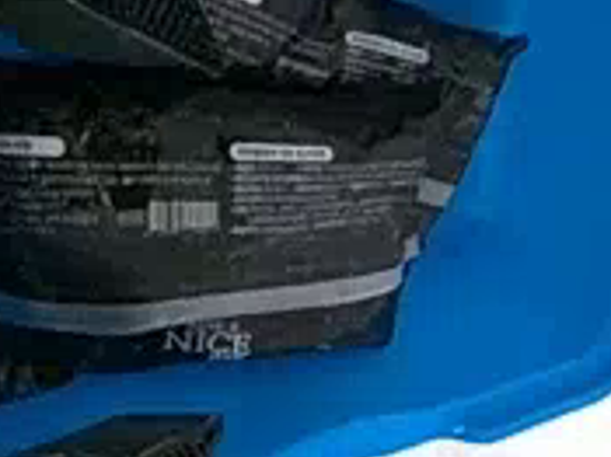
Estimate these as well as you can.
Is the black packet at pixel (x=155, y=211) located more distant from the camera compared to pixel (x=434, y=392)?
no
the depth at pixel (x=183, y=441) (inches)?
6.0 inches
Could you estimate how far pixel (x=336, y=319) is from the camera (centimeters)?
20.7 centimeters
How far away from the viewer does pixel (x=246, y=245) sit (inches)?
7.3 inches
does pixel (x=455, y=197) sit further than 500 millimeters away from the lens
no
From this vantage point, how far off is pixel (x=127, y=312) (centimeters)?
17.9 centimeters
